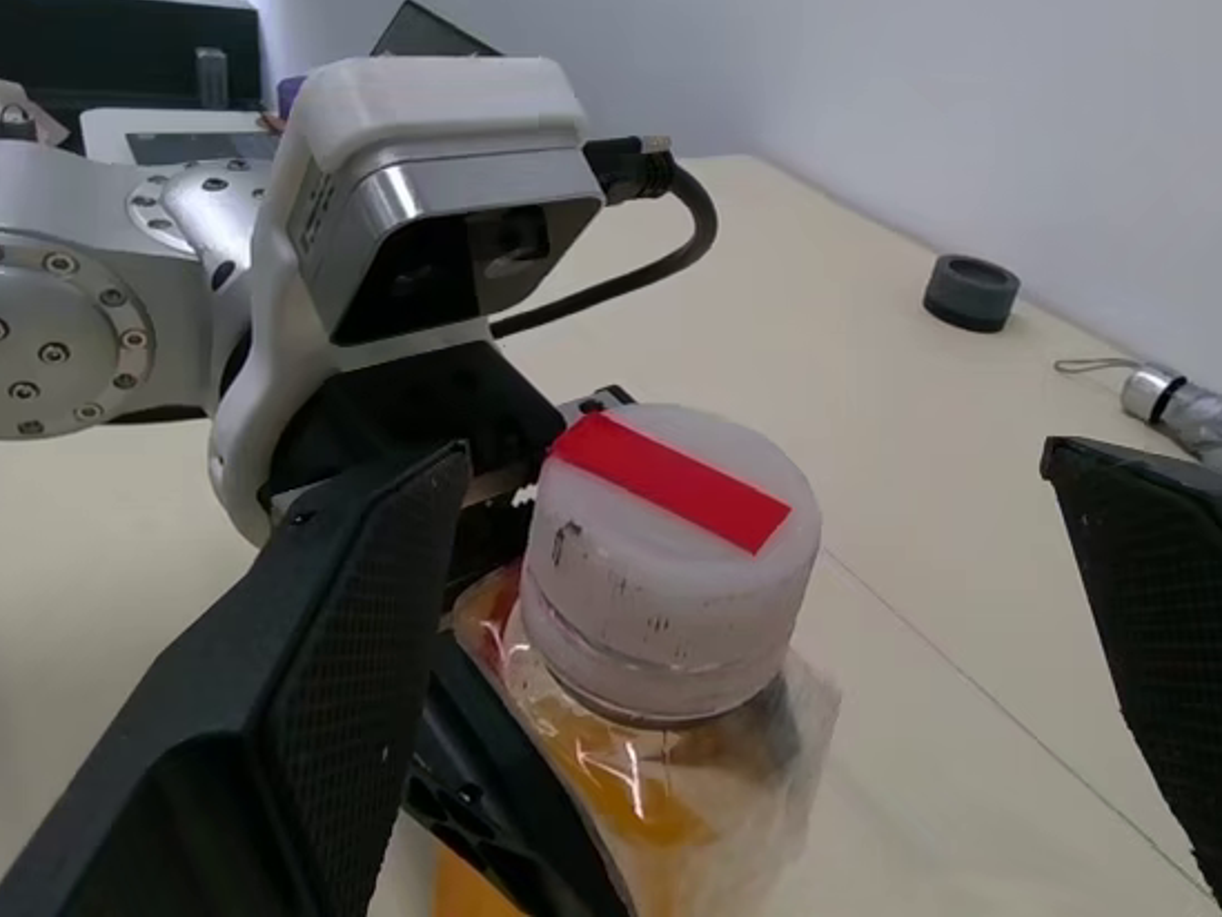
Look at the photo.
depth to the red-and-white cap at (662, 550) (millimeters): 105
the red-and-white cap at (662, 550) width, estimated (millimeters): 36
